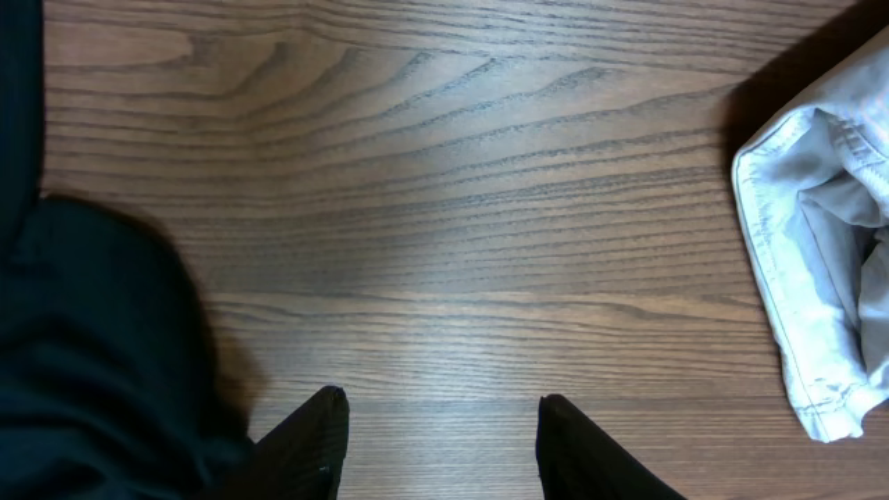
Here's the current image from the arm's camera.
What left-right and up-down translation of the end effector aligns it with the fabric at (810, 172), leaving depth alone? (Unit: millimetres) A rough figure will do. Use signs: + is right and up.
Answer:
(192, 6)
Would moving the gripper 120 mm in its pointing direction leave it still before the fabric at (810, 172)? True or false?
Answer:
True
